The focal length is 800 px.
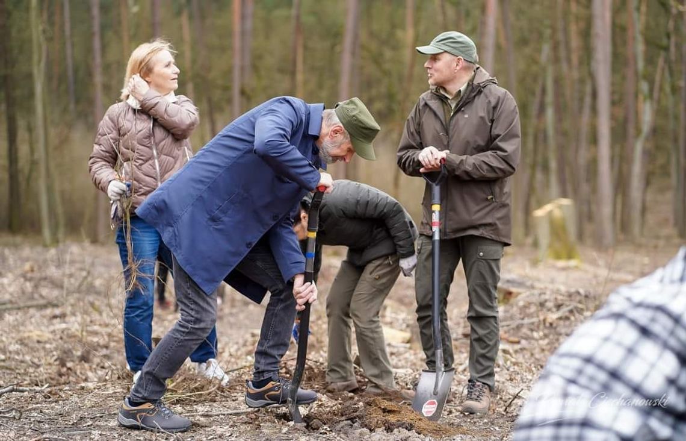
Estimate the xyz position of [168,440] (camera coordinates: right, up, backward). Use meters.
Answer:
(-0.94, -1.19, -4.34)

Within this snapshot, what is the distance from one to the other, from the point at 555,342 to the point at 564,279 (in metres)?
4.27

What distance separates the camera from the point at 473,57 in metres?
5.36

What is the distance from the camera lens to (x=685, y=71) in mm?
21531

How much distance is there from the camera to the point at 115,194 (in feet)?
17.1

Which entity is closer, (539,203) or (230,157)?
(230,157)

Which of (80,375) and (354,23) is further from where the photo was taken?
(354,23)

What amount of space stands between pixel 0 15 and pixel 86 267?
12.3 metres

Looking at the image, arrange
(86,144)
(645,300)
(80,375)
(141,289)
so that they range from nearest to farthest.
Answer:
(645,300)
(141,289)
(80,375)
(86,144)

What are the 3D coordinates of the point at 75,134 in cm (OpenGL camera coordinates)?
(-761, 246, -2288)

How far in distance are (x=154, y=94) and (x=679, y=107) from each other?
78.9 ft

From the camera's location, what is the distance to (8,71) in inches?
808

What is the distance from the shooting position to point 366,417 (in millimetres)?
4691

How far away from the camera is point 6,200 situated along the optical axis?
950 inches

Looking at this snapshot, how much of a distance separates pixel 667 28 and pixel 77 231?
17.6 meters

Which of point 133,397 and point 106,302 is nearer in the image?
point 133,397

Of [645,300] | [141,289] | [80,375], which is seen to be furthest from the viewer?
[80,375]

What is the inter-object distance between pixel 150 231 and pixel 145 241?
77mm

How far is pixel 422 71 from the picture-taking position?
24766mm

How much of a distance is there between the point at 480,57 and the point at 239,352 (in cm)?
876

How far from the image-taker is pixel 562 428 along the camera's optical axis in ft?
4.33

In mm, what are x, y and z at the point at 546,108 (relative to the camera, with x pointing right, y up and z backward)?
(6278, 3469, -24844)

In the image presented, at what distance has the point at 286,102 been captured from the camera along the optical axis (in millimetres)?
4355
